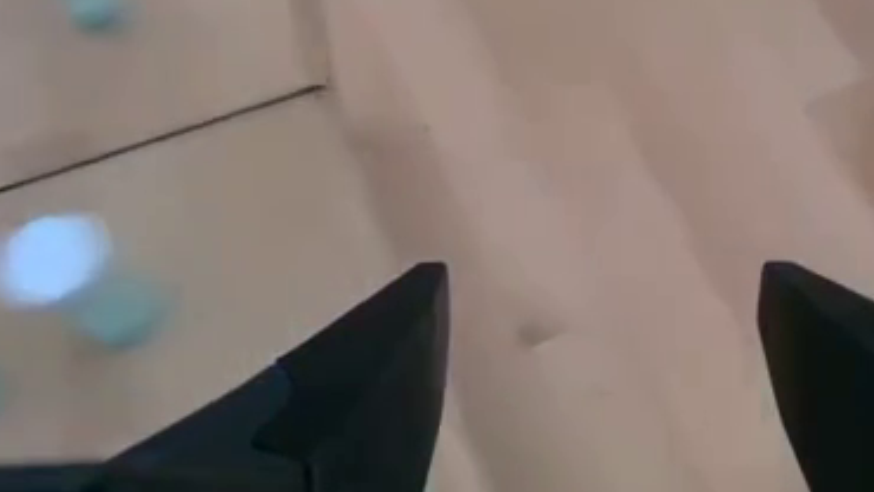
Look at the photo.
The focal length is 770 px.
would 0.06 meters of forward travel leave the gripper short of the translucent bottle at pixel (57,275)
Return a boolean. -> true
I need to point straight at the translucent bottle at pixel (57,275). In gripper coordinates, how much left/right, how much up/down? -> left 0.149 meters, then down 0.047 meters
